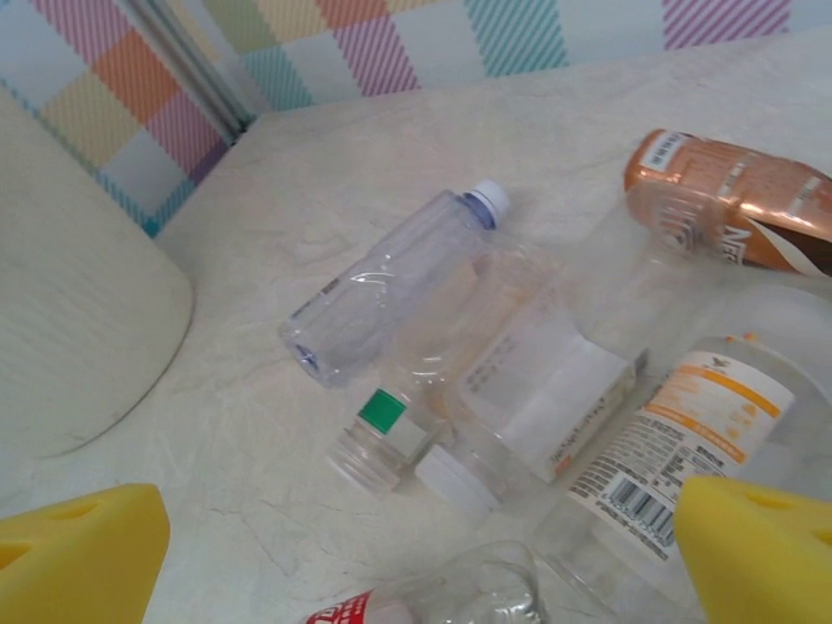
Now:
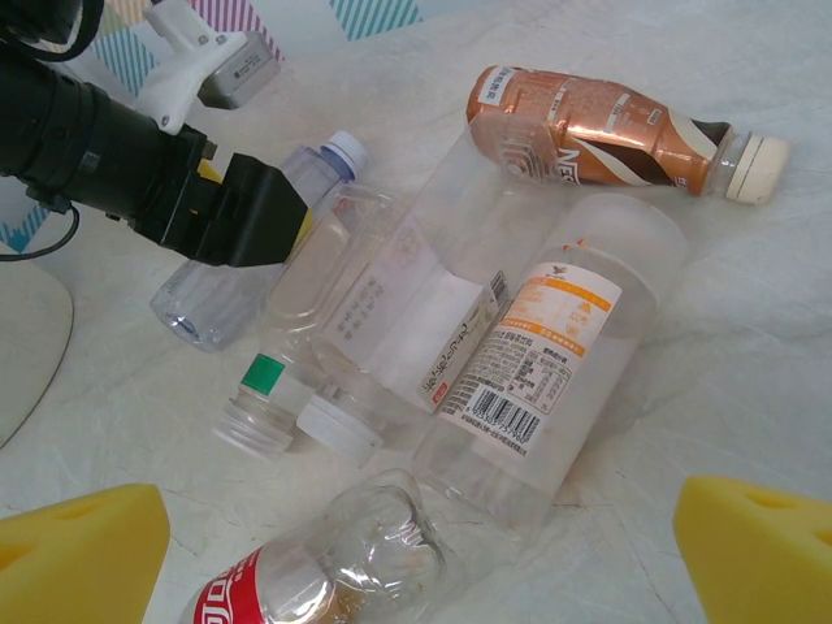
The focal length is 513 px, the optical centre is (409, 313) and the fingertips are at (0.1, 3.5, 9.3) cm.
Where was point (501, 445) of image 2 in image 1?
[639, 543]
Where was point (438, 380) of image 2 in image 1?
[565, 452]
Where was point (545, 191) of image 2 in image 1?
[697, 265]
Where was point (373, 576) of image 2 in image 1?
out of view
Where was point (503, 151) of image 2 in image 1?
[660, 220]
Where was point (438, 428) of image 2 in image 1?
[566, 507]
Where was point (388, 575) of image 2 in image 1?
out of view
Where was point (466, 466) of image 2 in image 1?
[594, 555]
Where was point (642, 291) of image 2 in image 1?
[818, 400]
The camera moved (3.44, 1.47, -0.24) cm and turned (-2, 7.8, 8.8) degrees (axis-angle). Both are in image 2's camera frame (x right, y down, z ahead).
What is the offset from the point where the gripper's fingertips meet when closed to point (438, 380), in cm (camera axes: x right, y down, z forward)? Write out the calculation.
In image 1: (565, 452)
Lens distortion: small
With the camera's turn undone = (565, 452) rotated by (2, -7.8, -8.8) degrees = (508, 410)
Shift in x = 508 - 438 = 70 px
Pixels from centre = 508 - 409 = 99 px
Depth = (focal length * move right - pixels from centre * move ahead) / shift = (513 * 3.44 - 99 * (-0.24)) / 70 = (1764.72 - (-23.76)) / 70 = 1788.48 / 70 = 25.5 cm
Right of the camera = (x - centre x) * depth / focal length = (438 - 409) * 25.5 / 513 = 1.4 cm
Down from the camera = (y - centre y) * depth / focal length = (380 - 313) * 25.5 / 513 = 3.3 cm
From the fingertips = (right, down, depth) - fingertips = (1.4, 3.3, 25.5) - (0.1, 3.5, 9.3) = (1.3, -0.2, 16.2) cm
Between the fingers? no
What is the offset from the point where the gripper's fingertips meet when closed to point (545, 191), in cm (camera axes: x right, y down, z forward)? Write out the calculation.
In image 1: (697, 265)
Lens distortion: small
With the camera's turn undone = (697, 265) rotated by (2, -7.8, -8.8) degrees = (601, 215)
Shift in x = 601 - 545 = 56 px
Pixels from centre = 601 - 409 = 192 px
Depth = (focal length * move right - pixels from centre * move ahead) / shift = (513 * 3.44 - 192 * (-0.24)) / 56 = (1764.72 - (-46.08)) / 56 = 1810.8 / 56 = 32.3 cm
Right of the camera = (x - centre x) * depth / focal length = (545 - 409) * 32.3 / 513 = 8.6 cm
Down from the camera = (y - centre y) * depth / focal length = (191 - 313) * 32.3 / 513 = -7.7 cm
From the fingertips = (right, down, depth) - fingertips = (8.6, -7.7, 32.3) - (0.1, 3.5, 9.3) = (8.5, -11.2, 23.0) cm
Between the fingers? no
